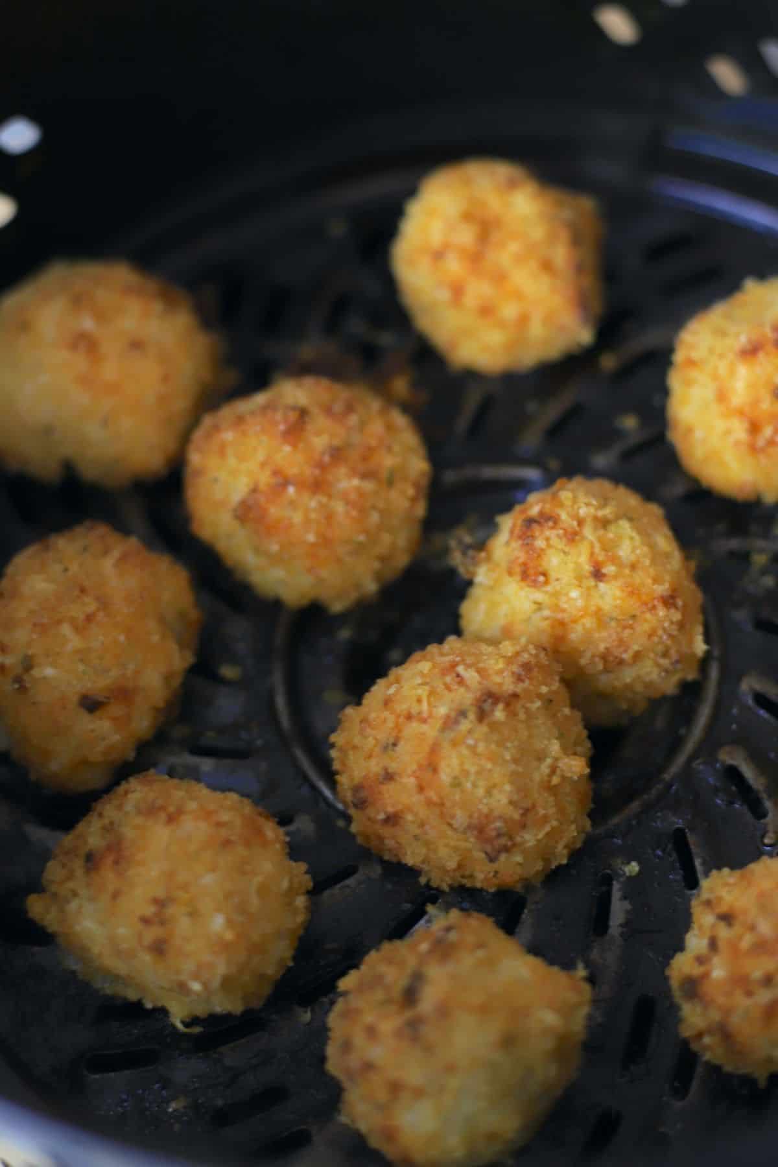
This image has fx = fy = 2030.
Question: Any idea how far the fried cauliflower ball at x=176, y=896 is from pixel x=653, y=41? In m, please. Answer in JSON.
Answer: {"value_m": 0.190}

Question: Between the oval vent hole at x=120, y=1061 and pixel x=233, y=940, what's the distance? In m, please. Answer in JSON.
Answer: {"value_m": 0.027}

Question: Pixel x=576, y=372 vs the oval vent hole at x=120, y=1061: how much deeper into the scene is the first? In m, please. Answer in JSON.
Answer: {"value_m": 0.068}

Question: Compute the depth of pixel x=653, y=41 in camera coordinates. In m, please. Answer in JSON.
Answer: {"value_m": 0.379}

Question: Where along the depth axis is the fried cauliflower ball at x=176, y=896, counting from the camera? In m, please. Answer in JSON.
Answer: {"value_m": 0.285}

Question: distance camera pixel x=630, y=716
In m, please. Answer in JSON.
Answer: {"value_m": 0.320}

